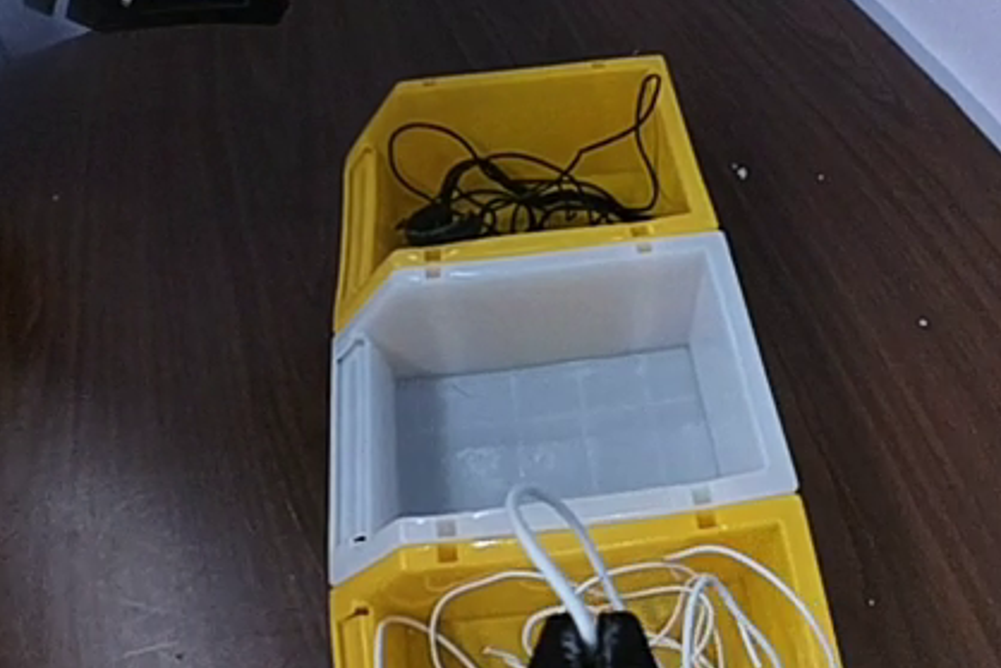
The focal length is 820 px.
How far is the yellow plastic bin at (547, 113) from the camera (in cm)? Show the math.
Physical size ≈ 18.3 cm
Edge pixels: (342, 215), (684, 122)
Size in the image = √((684 - 342)² + (215 - 122)²) = 354 px
Distance = focal length · physical size / size in the image = 820 · 18.3 / 354 = 42.4 cm
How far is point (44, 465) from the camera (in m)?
0.351
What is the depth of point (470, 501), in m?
0.347
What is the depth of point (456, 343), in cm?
36.5
